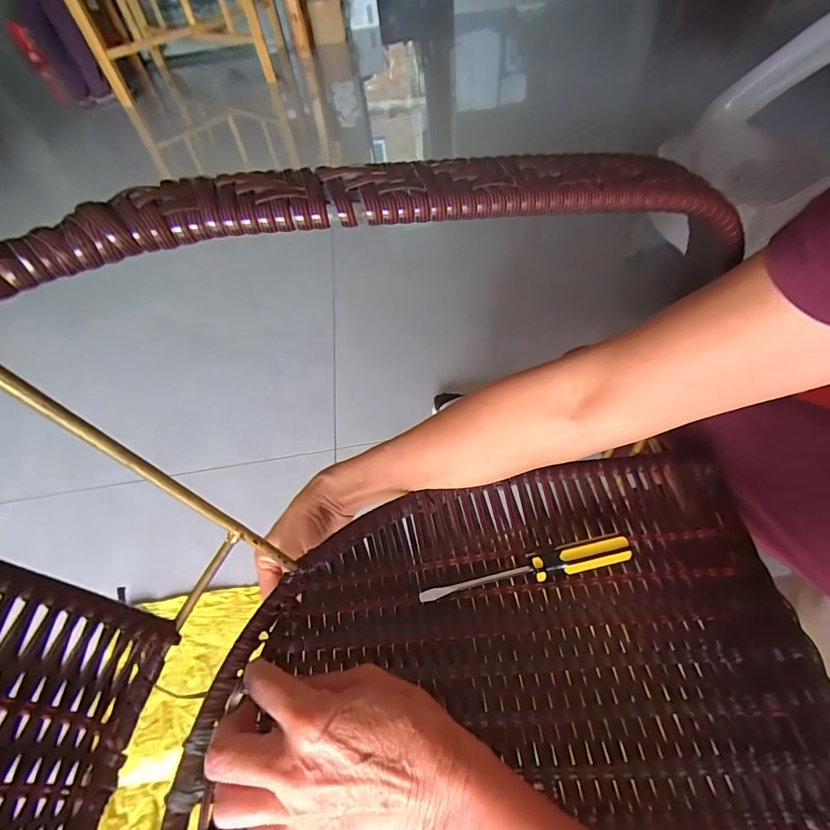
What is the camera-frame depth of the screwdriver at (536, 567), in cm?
28.6
